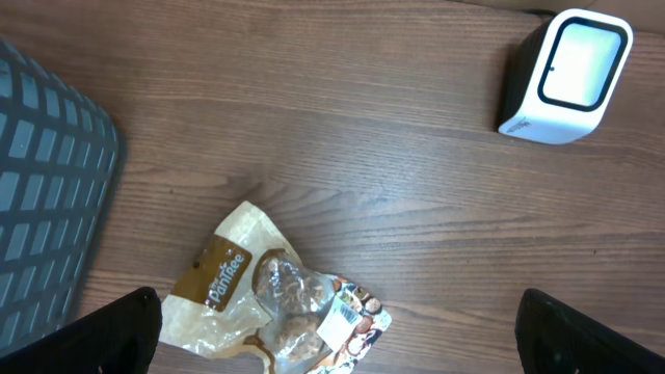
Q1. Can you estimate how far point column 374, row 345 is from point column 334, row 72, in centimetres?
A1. 32.7 centimetres

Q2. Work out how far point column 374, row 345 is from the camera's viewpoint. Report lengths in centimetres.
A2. 39.2 centimetres

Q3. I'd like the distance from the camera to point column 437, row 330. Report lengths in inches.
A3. 15.6 inches

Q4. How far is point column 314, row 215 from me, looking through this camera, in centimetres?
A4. 39.6 centimetres

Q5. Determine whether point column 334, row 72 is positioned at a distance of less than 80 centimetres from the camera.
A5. Yes

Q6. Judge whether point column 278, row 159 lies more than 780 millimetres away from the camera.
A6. No

